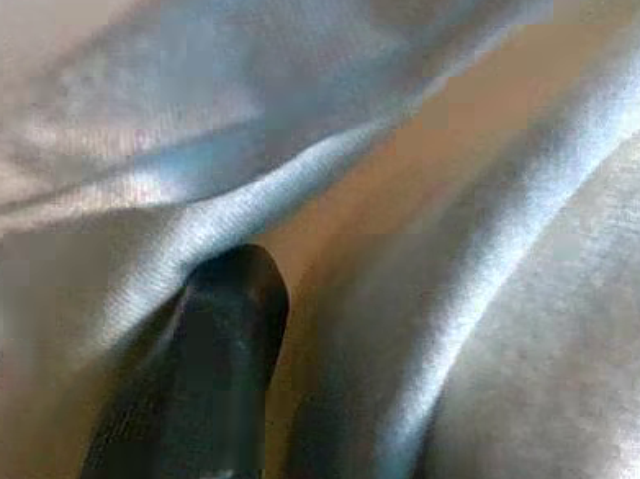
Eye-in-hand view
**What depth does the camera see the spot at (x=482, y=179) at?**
The spot at (x=482, y=179) is at a depth of 7.0 centimeters.

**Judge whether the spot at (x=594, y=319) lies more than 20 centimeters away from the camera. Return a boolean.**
false

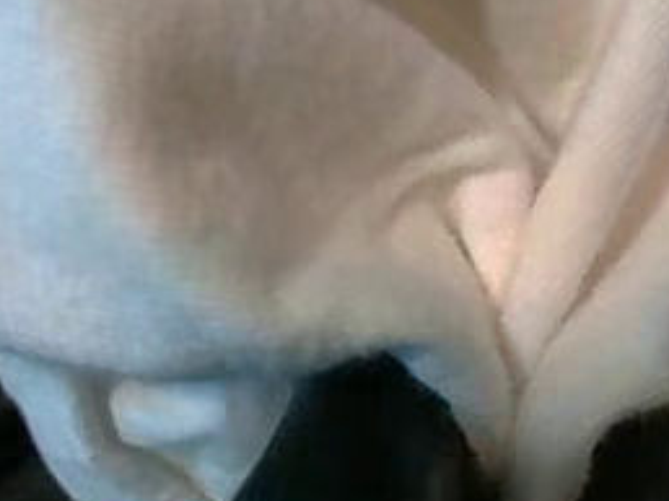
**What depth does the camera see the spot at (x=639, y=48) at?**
The spot at (x=639, y=48) is at a depth of 7.7 centimeters.

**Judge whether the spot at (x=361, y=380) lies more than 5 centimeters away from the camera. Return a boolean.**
true

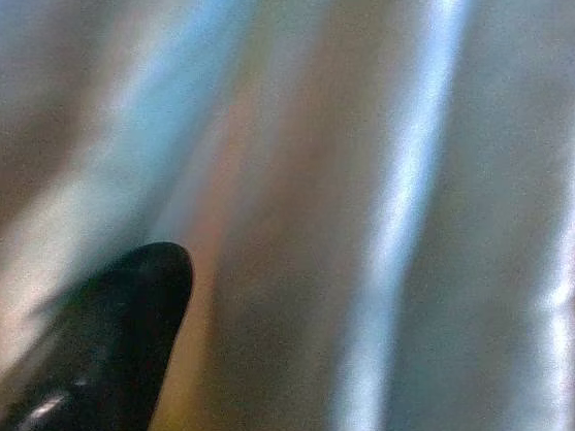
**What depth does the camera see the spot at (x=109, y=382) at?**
The spot at (x=109, y=382) is at a depth of 6.2 centimeters.

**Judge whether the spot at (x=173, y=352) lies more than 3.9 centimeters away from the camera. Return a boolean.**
true

